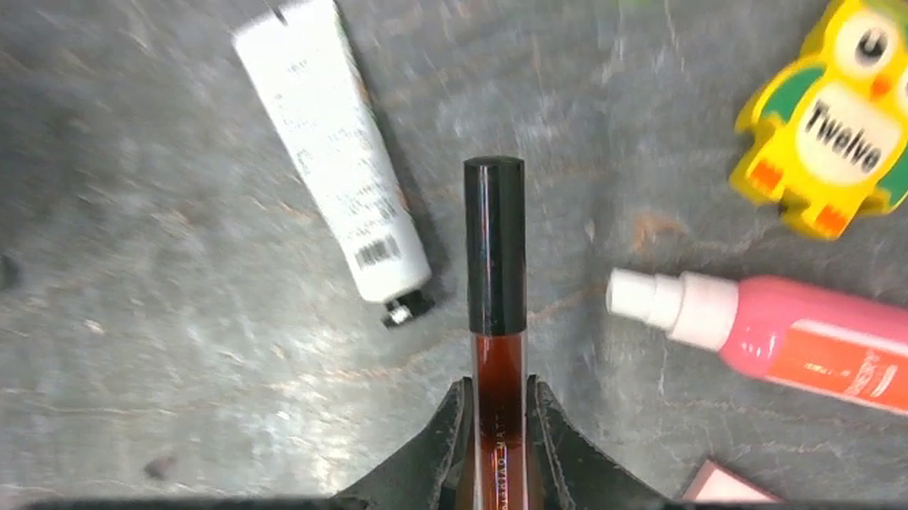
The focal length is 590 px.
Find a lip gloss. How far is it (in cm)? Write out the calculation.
Position in the image: (493, 172)
Edge pixels: (473, 357), (524, 356)
Apparent size = sqrt((524 - 473)^2 + (357 - 356)^2) = 51 px
Physical size ≈ 1.1 cm
Depth = focal length * physical size / apparent size = 590 * 1.1 / 51 = 12.7 cm
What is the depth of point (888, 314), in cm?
17.7
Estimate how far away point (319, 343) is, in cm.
21.7
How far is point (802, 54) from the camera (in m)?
0.19
